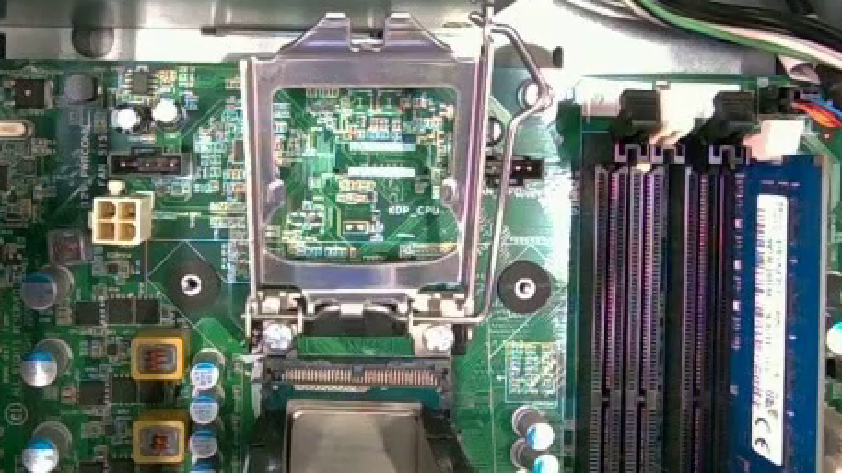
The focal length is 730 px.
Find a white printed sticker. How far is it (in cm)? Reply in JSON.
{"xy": [769, 369], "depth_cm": 14.6}
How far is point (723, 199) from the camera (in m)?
0.159
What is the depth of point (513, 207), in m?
0.167
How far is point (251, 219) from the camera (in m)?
0.147
